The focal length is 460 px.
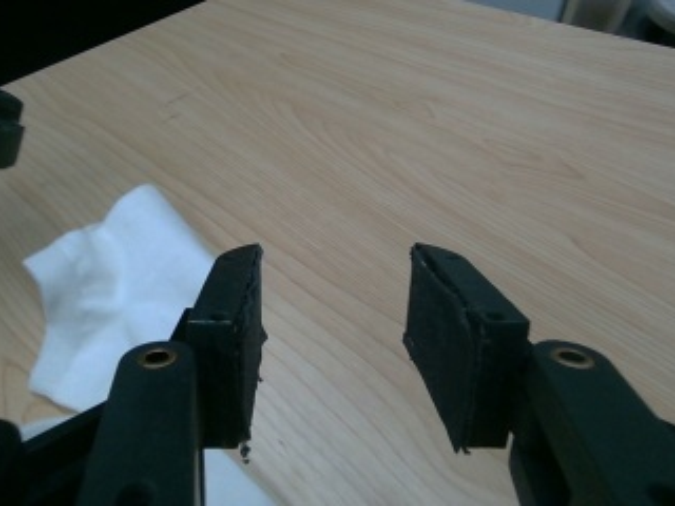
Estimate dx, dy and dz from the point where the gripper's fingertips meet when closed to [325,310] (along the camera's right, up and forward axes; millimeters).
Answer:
(-5, -20, 98)

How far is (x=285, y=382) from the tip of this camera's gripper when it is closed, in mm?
90

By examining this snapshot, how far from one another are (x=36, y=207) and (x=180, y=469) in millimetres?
276

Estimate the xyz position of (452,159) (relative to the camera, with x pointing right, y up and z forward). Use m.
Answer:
(0.069, 0.057, 0.283)

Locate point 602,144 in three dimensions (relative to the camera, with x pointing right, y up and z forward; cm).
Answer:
(15.8, 6.5, 28.8)

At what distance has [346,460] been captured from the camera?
0.547 feet

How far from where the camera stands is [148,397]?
0.193 feet

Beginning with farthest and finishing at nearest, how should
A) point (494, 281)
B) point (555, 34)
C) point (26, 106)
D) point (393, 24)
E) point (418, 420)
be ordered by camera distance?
point (393, 24), point (555, 34), point (26, 106), point (494, 281), point (418, 420)

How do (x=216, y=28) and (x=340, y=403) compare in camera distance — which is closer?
(x=340, y=403)

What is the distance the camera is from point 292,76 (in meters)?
0.359

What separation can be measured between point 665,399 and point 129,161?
0.998 ft

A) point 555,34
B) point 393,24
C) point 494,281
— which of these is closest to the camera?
point 494,281

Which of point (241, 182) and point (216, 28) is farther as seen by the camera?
point (216, 28)

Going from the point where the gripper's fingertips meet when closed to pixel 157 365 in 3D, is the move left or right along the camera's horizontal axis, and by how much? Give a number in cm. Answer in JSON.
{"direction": "left", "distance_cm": 2.6}

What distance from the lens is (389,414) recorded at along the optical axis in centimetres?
17.8

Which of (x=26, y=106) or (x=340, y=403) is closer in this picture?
(x=340, y=403)

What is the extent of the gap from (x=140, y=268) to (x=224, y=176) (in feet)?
0.318

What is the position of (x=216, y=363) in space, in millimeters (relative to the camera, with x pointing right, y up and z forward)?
(-19, -18, 71)

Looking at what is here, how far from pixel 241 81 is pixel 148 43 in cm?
13.2

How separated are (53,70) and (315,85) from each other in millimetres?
241

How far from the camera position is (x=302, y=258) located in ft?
0.762

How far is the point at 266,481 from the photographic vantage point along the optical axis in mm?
162

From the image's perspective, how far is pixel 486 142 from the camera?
293mm

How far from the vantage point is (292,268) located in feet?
0.746

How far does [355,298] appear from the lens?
0.215m

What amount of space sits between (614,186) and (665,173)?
32 millimetres

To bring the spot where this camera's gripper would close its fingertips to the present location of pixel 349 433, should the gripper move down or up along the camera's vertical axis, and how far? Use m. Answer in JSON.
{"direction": "down", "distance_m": 0.062}
